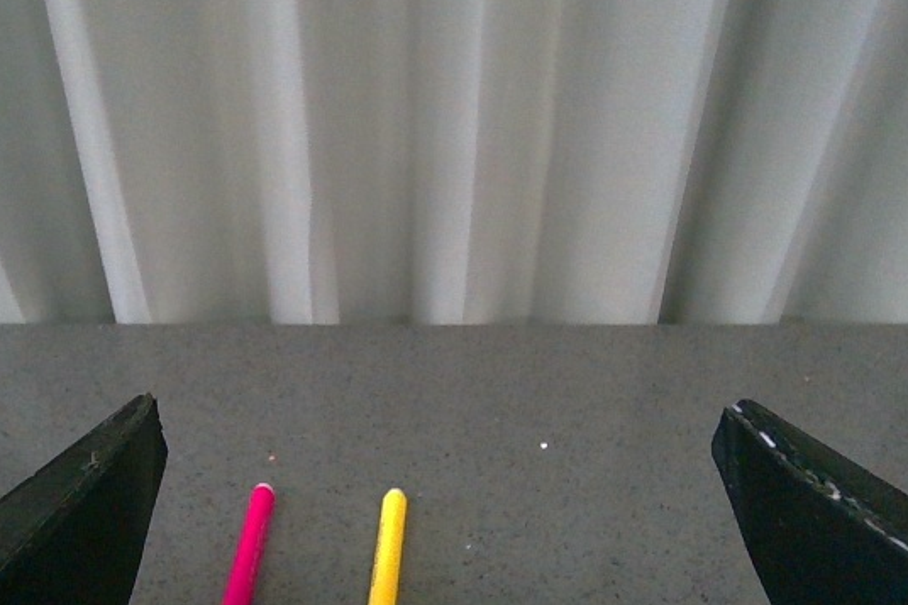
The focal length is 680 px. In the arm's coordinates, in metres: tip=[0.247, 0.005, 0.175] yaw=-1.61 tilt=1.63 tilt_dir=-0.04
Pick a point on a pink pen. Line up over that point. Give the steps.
Pink pen: pixel (241, 573)
Spot straight below the gripper: below the picture
Offset right in the picture ≈ -0.095 m
Offset up in the picture ≈ 0.192 m
Picture right, in the arm's axes = (cos(yaw), sin(yaw)) = (cos(-1.61), sin(-1.61)) = (-0.039, -0.999)
Picture up, in the arm's axes = (-sin(yaw), cos(yaw)) = (0.999, -0.039)
Move = offset right × picture right + offset up × picture up = -0.095 × (-0.039, -0.999) + 0.192 × (0.999, -0.039) = (0.196, 0.087) m
Goal = tip + move = (0.247, 0.005) + (0.196, 0.087) = (0.443, 0.092) m
Length of the move = √(0.196² + 0.087²) = 0.214 m
Already lined up (within 0.02 m)? 0.214 ≥ 0.02, so no
